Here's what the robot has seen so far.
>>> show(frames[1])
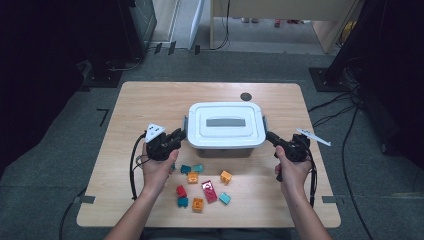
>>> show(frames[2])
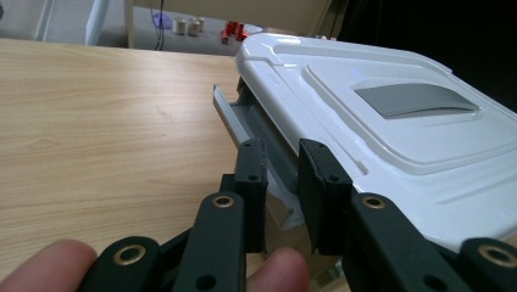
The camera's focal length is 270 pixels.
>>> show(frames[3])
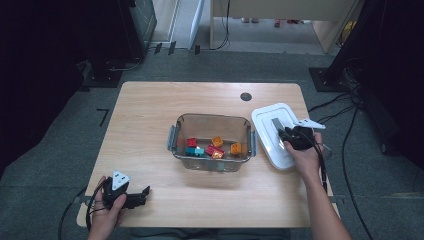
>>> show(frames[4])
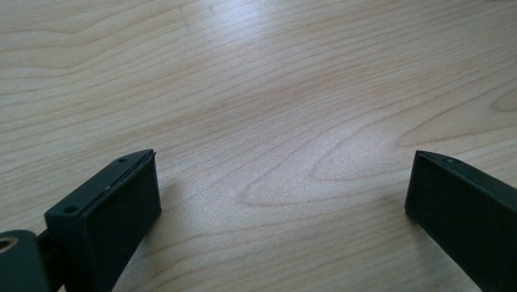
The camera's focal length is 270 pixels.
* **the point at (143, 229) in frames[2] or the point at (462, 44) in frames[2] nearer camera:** The point at (143, 229) in frames[2].
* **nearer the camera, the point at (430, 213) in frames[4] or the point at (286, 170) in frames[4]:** The point at (430, 213) in frames[4].
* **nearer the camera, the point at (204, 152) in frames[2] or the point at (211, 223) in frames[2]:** The point at (211, 223) in frames[2].
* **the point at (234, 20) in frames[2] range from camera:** 1558 millimeters.
